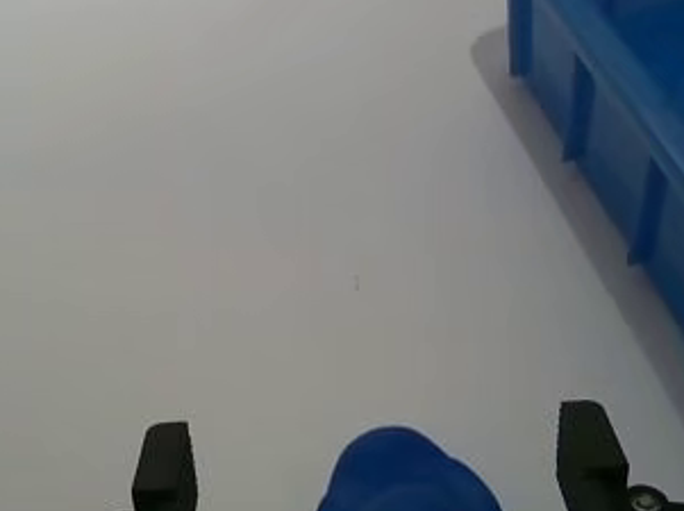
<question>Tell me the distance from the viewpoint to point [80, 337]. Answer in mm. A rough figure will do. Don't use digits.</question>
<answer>Two hundred seventy-eight millimetres.</answer>
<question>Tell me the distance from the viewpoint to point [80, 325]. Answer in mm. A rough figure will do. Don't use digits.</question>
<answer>Two hundred eighty millimetres.</answer>
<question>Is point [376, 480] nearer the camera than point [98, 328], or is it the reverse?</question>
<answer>Point [376, 480].</answer>
